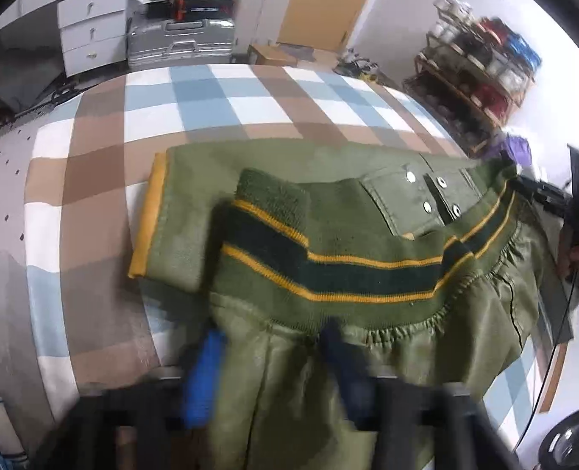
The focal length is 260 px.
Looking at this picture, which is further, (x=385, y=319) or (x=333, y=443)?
(x=385, y=319)

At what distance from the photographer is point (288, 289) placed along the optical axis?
0.404ft

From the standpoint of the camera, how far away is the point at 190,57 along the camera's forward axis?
855mm

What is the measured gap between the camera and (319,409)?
0.324ft

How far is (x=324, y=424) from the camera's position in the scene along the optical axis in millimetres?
95

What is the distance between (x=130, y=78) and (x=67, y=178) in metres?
0.19

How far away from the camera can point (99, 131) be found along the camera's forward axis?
18.2cm

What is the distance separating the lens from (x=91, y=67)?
74.7 cm

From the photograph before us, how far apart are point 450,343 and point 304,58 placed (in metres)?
1.90

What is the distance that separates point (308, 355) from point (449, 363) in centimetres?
10.1

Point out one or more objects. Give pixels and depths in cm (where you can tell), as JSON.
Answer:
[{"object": "checked bed cover", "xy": [197, 106], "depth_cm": 23.7}, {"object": "olive green jacket", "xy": [358, 241]}]

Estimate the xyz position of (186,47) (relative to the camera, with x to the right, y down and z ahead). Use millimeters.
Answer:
(-396, -777, 803)

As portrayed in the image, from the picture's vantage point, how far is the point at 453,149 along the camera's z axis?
1.304 ft

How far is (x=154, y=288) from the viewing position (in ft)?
0.43

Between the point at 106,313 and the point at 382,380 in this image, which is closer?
the point at 382,380

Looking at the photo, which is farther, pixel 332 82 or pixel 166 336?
pixel 332 82

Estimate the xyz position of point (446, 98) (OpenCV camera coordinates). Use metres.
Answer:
(0.866, -0.768, 1.109)

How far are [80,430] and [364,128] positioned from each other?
1.190 ft
